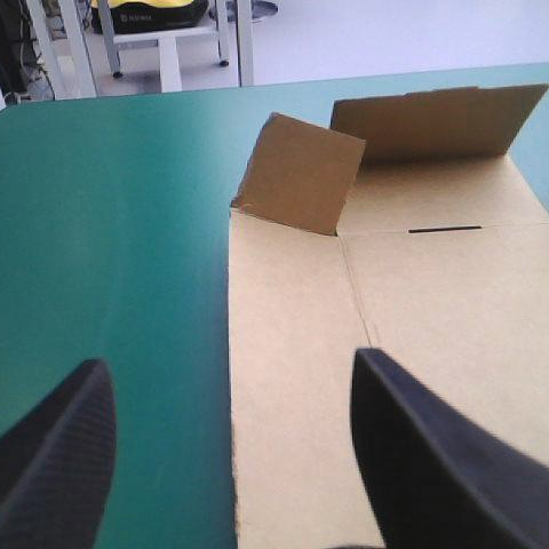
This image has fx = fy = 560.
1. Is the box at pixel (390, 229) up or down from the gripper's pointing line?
You'd move down.
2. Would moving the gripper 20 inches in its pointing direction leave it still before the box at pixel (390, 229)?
no
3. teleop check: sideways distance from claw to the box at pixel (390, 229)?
5.7 inches right, approximately.
